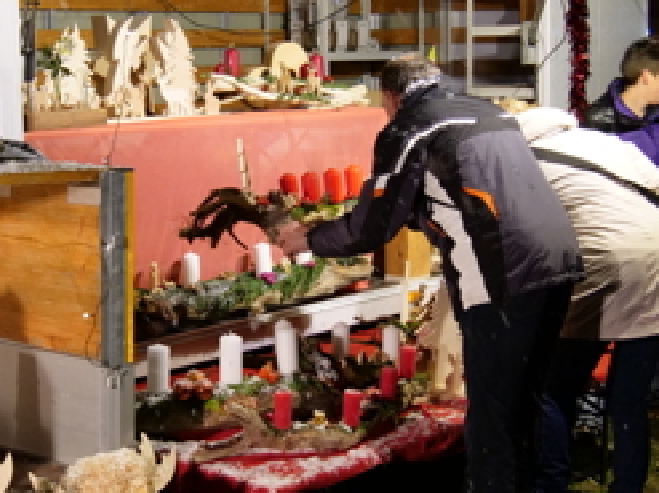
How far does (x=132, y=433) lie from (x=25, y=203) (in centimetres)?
76

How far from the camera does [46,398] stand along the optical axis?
380cm

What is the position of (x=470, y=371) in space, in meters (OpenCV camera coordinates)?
(0.48, 0.42, 4.31)

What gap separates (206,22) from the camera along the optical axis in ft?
30.3

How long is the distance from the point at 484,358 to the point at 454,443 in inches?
31.3

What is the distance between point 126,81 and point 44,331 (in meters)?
2.13

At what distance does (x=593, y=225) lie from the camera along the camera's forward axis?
4893 millimetres

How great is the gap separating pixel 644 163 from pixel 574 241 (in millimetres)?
909

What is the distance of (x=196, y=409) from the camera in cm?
468

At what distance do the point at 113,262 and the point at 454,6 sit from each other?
679cm

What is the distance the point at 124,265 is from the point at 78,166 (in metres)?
0.31

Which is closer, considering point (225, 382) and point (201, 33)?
point (225, 382)

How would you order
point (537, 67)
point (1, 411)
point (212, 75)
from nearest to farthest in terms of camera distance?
point (1, 411) < point (212, 75) < point (537, 67)

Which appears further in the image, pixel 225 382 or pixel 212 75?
pixel 212 75

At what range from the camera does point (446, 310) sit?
17.5ft

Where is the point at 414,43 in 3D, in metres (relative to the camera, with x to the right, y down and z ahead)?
(0.67, -1.60, 9.97)

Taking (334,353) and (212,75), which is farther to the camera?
(212,75)

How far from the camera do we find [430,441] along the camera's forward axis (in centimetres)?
482

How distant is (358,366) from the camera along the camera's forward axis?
5220 mm

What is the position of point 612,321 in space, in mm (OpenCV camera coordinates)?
(1082, 285, 4883)

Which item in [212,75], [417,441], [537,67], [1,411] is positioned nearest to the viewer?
[1,411]

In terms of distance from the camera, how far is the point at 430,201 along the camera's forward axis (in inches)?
170

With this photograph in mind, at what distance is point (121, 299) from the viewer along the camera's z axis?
3557mm
